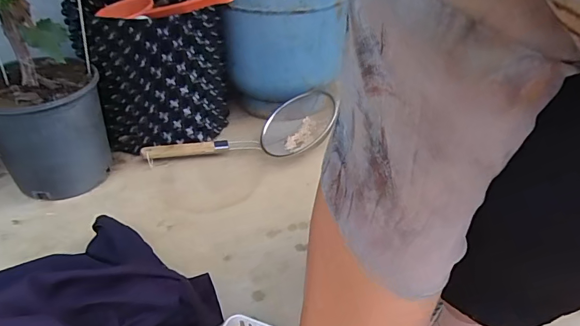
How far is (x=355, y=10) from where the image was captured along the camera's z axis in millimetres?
165

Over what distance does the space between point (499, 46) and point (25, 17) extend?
67.3cm

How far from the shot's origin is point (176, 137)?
0.936 metres

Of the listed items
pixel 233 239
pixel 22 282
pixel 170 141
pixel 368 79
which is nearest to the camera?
pixel 368 79

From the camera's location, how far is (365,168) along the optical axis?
7.05 inches

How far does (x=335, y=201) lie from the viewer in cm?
19.8

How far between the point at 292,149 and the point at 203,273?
40.2cm

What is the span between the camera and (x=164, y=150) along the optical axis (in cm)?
90.9

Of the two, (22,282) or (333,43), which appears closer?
(22,282)

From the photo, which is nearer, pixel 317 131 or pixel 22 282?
pixel 22 282

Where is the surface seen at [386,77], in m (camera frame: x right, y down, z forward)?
(0.036, -0.031, 0.155)

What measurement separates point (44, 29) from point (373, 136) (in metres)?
0.643

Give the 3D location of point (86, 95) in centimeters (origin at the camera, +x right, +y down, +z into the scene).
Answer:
(-36.8, -12.1, 75.8)

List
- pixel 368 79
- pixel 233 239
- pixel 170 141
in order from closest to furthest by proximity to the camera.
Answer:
pixel 368 79 < pixel 233 239 < pixel 170 141

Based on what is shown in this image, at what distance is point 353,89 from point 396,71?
0.028 meters

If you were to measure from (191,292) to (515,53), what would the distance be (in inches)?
18.86

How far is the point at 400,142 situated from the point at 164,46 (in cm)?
74.7

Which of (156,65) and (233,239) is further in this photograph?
(156,65)

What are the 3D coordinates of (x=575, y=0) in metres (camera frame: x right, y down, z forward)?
(0.074, -0.042, 0.110)

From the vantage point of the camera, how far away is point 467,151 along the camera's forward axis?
145 mm

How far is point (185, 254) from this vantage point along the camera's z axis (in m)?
0.691

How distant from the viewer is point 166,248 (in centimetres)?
70.8

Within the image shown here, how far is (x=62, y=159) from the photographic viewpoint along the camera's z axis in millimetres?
783
